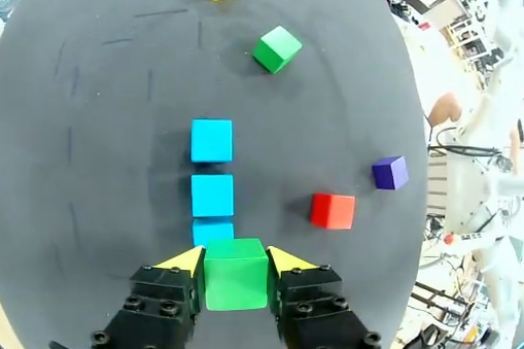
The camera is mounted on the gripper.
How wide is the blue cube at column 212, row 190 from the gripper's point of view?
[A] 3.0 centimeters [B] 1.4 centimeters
A
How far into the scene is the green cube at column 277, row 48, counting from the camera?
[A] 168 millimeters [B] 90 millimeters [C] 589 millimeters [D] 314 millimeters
A
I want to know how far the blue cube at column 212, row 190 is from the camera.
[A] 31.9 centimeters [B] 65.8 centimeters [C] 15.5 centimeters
C
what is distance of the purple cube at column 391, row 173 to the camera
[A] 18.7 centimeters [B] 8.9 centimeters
A
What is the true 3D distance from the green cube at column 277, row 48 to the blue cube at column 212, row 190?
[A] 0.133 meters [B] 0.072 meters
A
